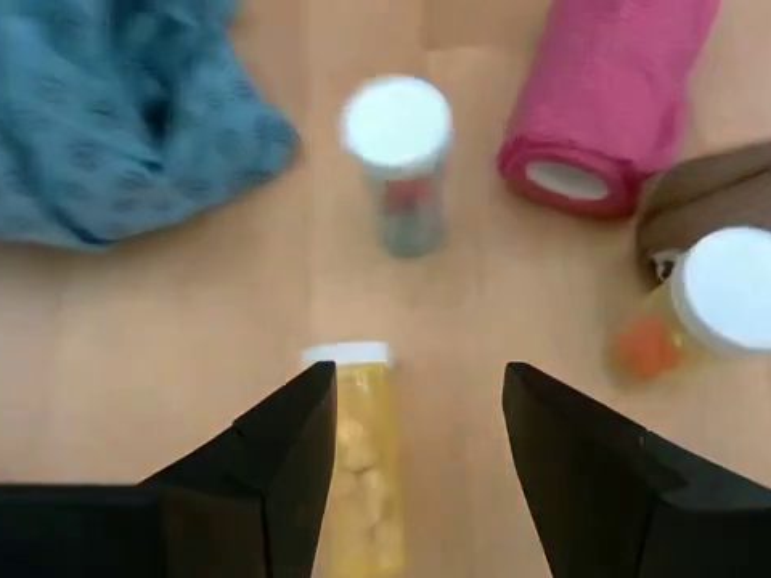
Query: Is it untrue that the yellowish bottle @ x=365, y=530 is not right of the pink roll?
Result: no
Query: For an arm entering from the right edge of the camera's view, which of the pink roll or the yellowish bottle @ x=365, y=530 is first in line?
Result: the pink roll
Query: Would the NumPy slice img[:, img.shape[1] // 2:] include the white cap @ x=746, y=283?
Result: yes
